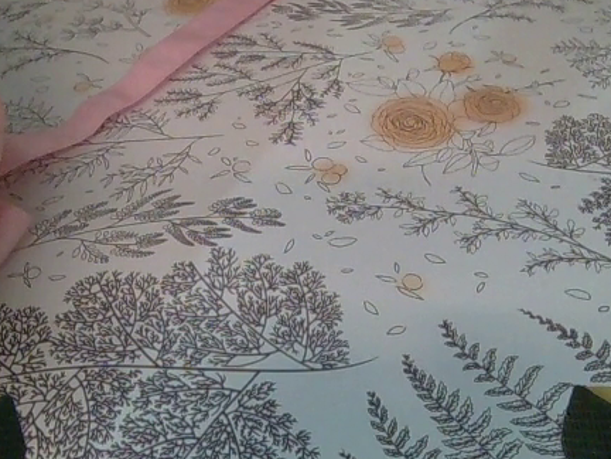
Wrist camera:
[request] In the picture from the camera on the wrist, what's the up/down difference between the pink strap near 169,53 and the gripper's direction line (m)?
[reply] 0.019 m up relative to the gripper axis.
[request] Relative to my fingertips, how far to the side is the pink strap near 169,53 (m)?
[reply] 0.065 m to the left, more or less.
[request] What is the projected distance from the fingertips to the pink strap near 169,53 along the approach direction (m)?
[reply] It's 0.248 m.
